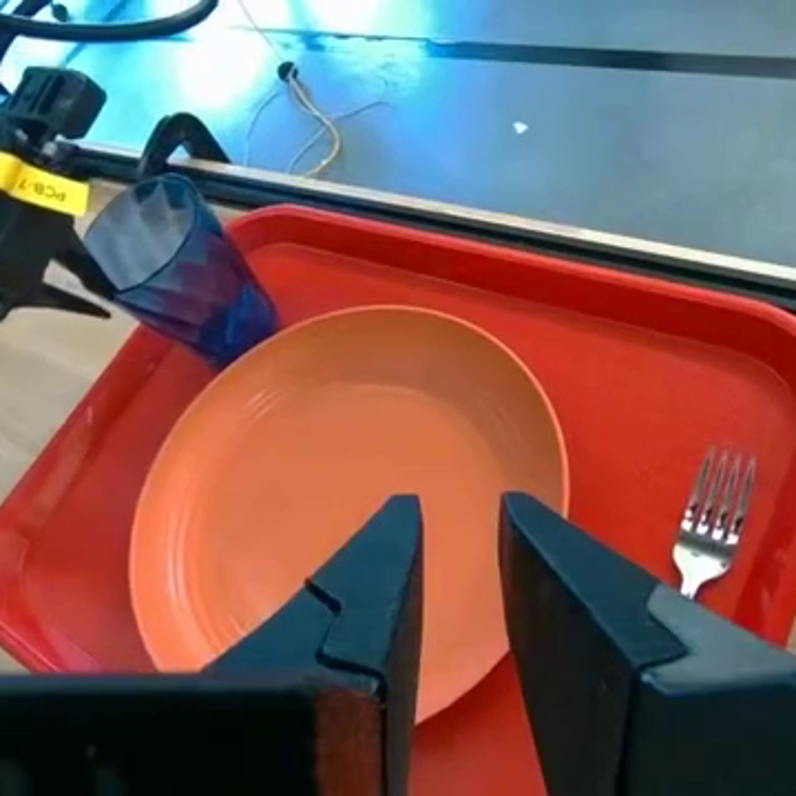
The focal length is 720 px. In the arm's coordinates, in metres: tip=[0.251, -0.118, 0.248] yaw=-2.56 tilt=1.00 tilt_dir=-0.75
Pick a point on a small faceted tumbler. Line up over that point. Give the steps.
Small faceted tumbler: at (171, 262)
Going straight down, the gripper lands at: (631, 759)
Offset right in the picture ≈ -0.199 m
Offset up in the picture ≈ 0.249 m
Picture right, in the arm's axes = (cos(yaw), sin(yaw)) = (cos(-2.56), sin(-2.56)) = (-0.836, -0.549)
Picture up, in the arm's axes = (-sin(yaw), cos(yaw)) = (0.549, -0.836)
Move = offset right · picture right + offset up · picture up = -0.199 · (-0.836, -0.549) + 0.249 · (0.549, -0.836) = (0.303, -0.099) m
New position = tip + move = (0.251, -0.118) + (0.303, -0.099) = (0.554, -0.217) m
Distance to move = √(0.303² + (-0.099)²) = 0.319 m
Lined up before moving (within 0.02 m)? 0.319 ≥ 0.02, so no
